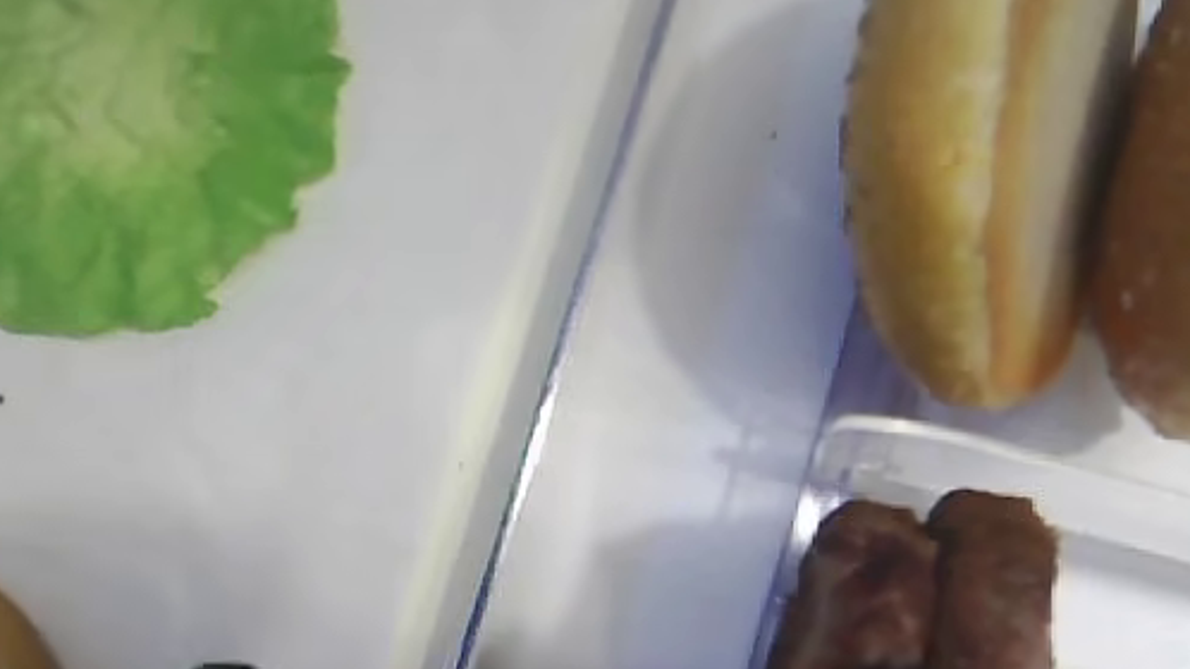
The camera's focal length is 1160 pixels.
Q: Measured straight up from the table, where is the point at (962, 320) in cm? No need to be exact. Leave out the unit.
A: 7
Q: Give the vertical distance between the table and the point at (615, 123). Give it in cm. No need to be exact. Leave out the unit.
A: 0
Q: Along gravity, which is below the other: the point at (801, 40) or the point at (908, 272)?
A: point at (801, 40)
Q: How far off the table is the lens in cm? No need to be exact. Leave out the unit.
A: 24
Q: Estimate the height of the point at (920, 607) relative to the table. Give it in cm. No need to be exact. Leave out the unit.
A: 9
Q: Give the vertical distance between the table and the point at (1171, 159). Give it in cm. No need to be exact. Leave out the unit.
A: 7
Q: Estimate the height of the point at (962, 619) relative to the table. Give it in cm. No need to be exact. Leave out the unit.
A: 9
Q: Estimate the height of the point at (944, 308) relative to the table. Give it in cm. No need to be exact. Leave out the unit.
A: 7
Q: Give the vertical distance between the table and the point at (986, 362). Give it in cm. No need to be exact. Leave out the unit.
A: 6
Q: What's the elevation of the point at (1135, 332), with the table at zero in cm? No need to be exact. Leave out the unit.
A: 6
